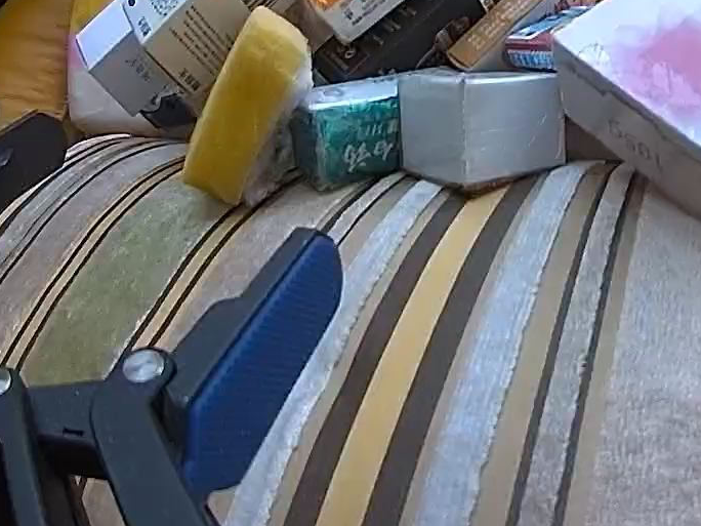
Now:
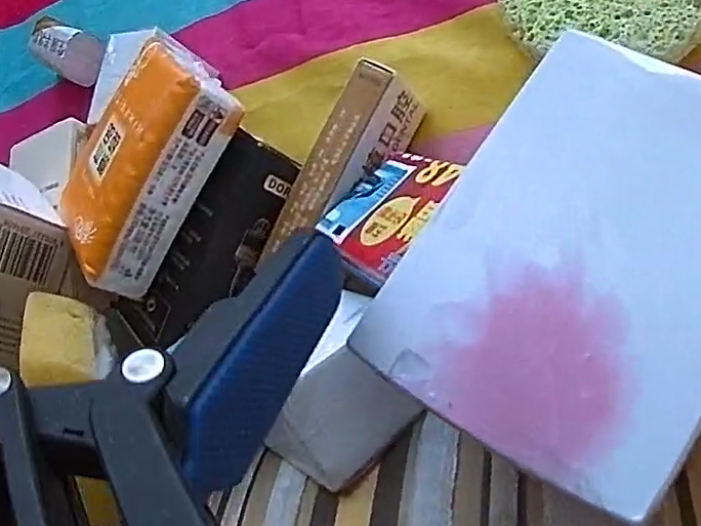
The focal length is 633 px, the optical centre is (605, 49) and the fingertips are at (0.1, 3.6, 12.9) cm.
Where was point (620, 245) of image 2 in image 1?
out of view
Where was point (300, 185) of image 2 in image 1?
[504, 3]
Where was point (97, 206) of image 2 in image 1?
out of view
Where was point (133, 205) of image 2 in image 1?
out of view
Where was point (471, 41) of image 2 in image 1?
out of view
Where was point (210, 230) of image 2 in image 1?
[423, 11]
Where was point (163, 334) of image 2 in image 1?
[352, 75]
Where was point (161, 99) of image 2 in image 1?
out of view
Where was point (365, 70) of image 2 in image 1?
out of view
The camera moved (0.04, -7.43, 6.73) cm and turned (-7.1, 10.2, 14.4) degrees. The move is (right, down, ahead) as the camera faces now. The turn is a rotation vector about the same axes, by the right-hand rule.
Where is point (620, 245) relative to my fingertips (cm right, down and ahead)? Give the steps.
Match in image 1: out of view, so can't triangulate
Depth by eye ≈ 11.2 cm
Right of the camera = (x - centre x) · depth / focal length = (620 - 605) · 11.2 / 633 = 0.3 cm
Down from the camera = (y - centre y) · depth / focal length = (245 - 49) · 11.2 / 633 = 3.5 cm
Offset = (right, down, depth) - fingertips = (0.3, 3.5, 11.2) - (0.1, 3.6, 12.9) = (0.2, -0.1, -1.7) cm
Is that point where the fingertips would close? yes
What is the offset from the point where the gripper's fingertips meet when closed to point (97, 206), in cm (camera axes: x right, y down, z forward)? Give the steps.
Match in image 1: out of view, so can't triangulate
Depth by eye ≈ 13.5 cm
Right of the camera ≈ -14.7 cm
Down from the camera ≈ 4.6 cm
Offset = (right, down, depth) - fingertips = (-14.7, 4.6, 13.5) - (0.1, 3.6, 12.9) = (-14.8, 1.0, 0.6) cm
Is that point where the fingertips would close? no
